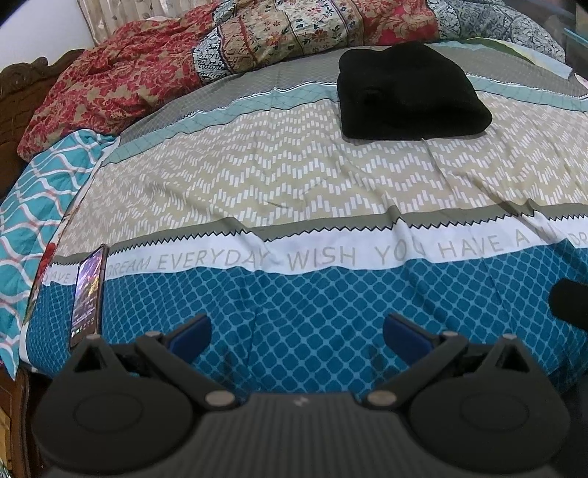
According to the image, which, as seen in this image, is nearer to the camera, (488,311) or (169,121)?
(488,311)

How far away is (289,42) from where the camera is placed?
0.51 m

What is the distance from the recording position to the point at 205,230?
0.919ft

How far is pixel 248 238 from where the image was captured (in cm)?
26.0

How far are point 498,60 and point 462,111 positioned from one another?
0.44 meters

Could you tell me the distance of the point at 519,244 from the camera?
190 millimetres

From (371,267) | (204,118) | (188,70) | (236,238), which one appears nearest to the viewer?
(371,267)

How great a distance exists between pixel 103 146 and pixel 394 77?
2.382 ft

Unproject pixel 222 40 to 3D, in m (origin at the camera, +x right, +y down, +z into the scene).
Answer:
(-0.197, -0.536, 0.516)

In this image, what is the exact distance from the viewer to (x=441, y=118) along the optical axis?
0.897 ft

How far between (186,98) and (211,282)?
54.6 centimetres

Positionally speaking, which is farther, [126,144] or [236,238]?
[126,144]

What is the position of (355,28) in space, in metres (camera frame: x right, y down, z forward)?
(0.130, -0.543, 0.484)

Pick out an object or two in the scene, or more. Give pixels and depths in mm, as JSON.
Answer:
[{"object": "phone", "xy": [88, 294], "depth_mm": 281}, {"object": "rumpled quilt", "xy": [257, 40], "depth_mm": 502}, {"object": "bed", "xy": [294, 177], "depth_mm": 301}, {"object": "black knitted pants", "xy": [412, 96], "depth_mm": 276}]

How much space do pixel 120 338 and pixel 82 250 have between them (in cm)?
22.5

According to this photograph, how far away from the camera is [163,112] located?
0.55m

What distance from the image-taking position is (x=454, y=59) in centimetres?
42.7

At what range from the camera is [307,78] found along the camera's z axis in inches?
18.33
